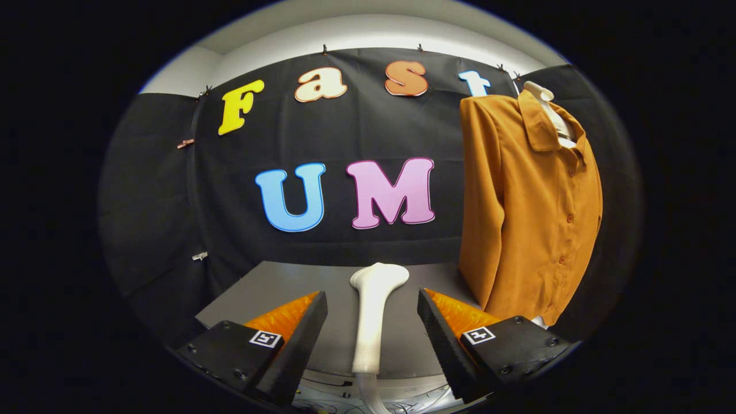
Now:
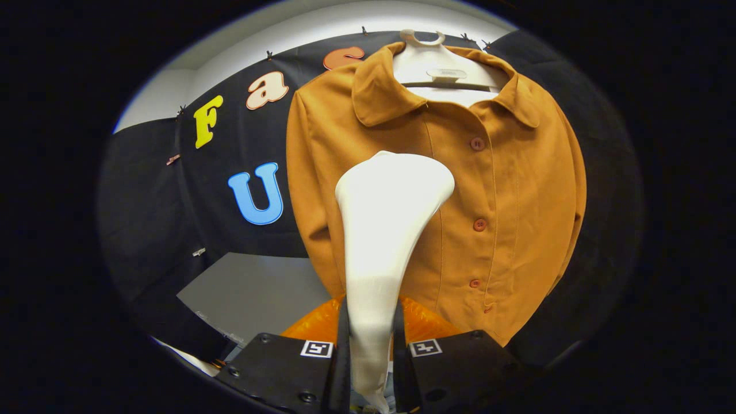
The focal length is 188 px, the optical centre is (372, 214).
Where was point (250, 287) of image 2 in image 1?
[333, 303]
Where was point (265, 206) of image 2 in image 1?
[301, 211]
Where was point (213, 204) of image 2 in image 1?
[230, 202]
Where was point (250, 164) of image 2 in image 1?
[290, 161]
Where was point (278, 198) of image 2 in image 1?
[320, 204]
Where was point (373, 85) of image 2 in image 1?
[540, 125]
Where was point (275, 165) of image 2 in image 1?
[322, 167]
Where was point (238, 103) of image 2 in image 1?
[284, 93]
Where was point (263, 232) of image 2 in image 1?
[290, 241]
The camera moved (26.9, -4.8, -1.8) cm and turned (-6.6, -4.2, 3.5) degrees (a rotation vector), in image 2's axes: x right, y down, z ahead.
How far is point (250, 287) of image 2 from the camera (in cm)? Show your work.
Match in image 1: (333, 303)
Lens distortion: too large to triangulate
Depth ≈ 36.9 cm
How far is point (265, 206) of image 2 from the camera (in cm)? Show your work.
Match in image 1: (301, 211)
Lens distortion: too large to triangulate
Depth ≈ 82.9 cm
